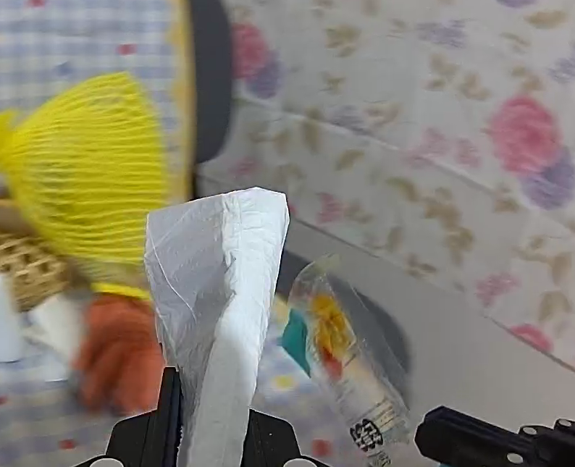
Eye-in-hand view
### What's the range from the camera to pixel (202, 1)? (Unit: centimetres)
The z-distance from the camera to pixel (202, 1) is 53.4 centimetres.

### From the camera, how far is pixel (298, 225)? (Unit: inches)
Relative to the camera, pixel (298, 225) sits at a depth of 32.0 inches.

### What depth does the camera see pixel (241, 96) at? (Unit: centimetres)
From the viewpoint of this photo, pixel (241, 96) is 80.3 centimetres away.

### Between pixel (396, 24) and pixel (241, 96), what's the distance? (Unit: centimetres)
Straight-line distance, pixel (396, 24) to pixel (241, 96): 32.4 centimetres.

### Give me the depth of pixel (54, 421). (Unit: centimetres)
Measured from the camera, pixel (54, 421) is 26.3 centimetres away.

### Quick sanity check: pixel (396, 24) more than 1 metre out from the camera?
no

